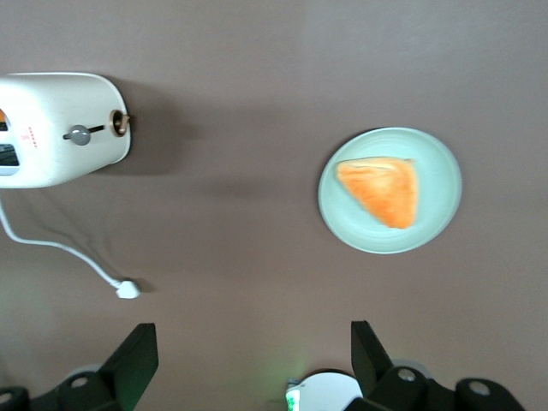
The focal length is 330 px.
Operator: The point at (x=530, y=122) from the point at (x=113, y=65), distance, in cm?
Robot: 60.2 cm
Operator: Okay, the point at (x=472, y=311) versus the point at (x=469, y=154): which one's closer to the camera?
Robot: The point at (x=469, y=154)
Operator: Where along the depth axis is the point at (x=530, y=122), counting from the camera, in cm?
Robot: 44.8 cm
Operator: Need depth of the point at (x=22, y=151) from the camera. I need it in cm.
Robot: 37.8 cm
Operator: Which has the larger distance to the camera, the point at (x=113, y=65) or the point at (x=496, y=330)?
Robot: The point at (x=496, y=330)
